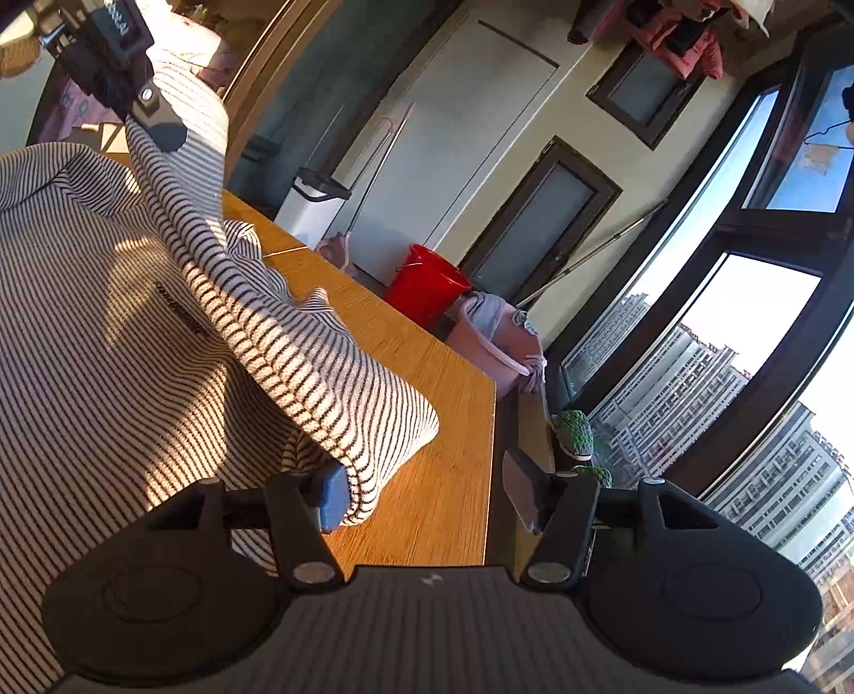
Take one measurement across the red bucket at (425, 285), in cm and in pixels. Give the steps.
Real size ≈ 28.8 cm
Edge pixels: (398, 268), (450, 305)
Apparent size = √((450 − 398)² + (305 − 268)²) = 64 px
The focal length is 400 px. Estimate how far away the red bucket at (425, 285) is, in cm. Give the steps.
Depth = focal length × real size / apparent size = 400 × 28.8 / 64 = 180.0 cm
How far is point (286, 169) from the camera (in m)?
1.724
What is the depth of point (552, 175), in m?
1.766
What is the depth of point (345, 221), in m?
1.824
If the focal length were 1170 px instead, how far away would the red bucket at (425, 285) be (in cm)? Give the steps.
Depth = focal length × real size / apparent size = 1170 × 28.8 / 64 = 526.5 cm
